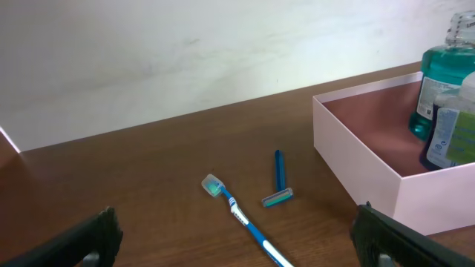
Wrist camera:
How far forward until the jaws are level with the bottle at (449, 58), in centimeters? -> 23.2 cm
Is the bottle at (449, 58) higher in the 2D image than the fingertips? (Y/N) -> Y
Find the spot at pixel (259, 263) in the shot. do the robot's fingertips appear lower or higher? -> higher
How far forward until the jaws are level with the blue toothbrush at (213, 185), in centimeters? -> 21.4 cm
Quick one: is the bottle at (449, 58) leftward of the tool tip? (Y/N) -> N
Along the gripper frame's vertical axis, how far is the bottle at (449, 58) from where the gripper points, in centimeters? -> up by 2.7 cm
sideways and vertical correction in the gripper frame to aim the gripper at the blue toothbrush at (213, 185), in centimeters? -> left by 3.6 cm, then down by 15.2 cm
